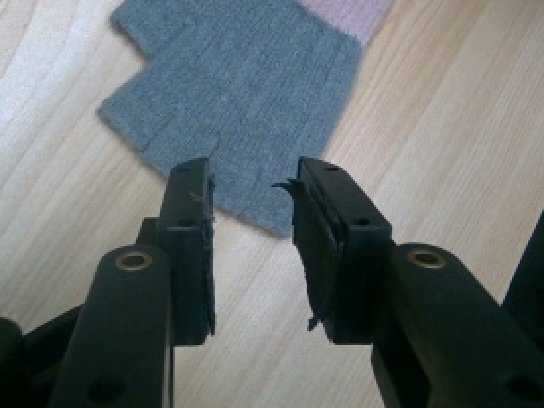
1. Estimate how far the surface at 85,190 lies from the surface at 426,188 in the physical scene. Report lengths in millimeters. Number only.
158
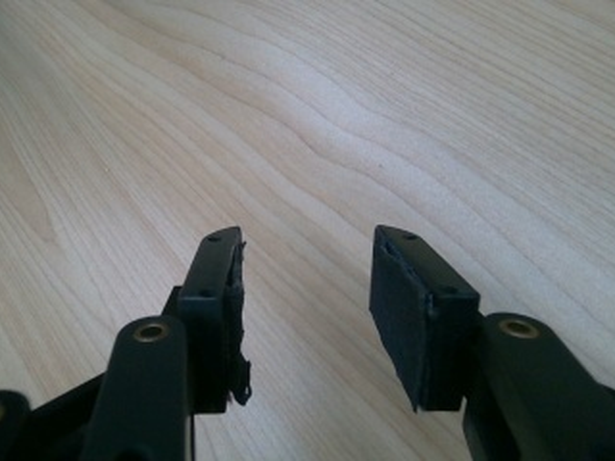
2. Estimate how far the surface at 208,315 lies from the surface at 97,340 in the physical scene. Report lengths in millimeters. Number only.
113
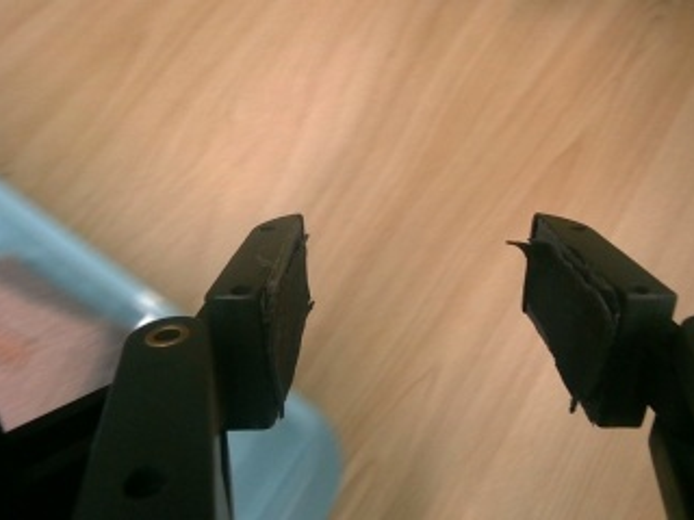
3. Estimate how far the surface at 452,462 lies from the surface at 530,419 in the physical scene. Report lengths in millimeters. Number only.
41
